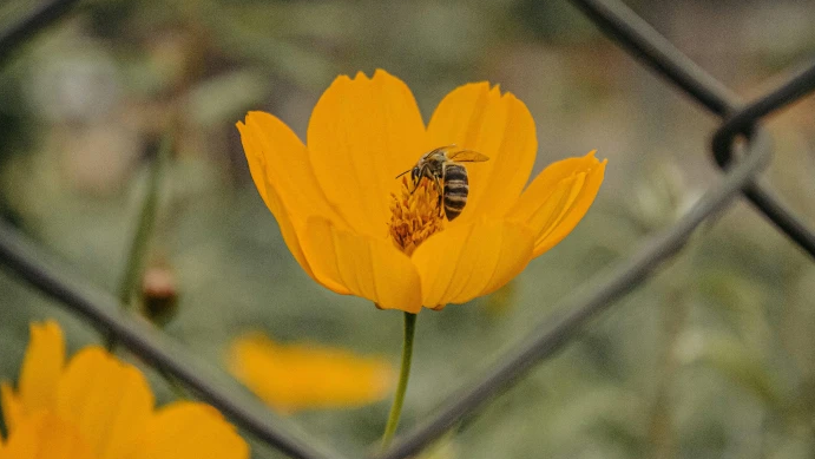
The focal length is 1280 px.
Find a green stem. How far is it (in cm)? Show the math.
Location: (143, 229)
Edge pixels: (110, 349), (171, 130)
Span in the image = sqrt((171 - 110)^2 + (349 - 130)^2) = 227 px
Actual span: about 4.2 cm
Distance = focal length * actual span / span in the image = 1280 * 4.2 / 227 = 23.7 cm
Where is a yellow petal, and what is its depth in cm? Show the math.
Location: (365, 145)
Edge pixels: (357, 233), (378, 70)
Span in the image = sqrt((378 - 357)^2 + (233 - 70)^2) = 164 px
Actual span: about 2.4 cm
Distance = focal length * actual span / span in the image = 1280 * 2.4 / 164 = 18.7 cm
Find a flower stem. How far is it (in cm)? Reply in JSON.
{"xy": [398, 394], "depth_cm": 17.2}
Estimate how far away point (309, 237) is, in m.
0.171
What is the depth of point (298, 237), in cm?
17.2
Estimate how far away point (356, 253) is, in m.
0.170
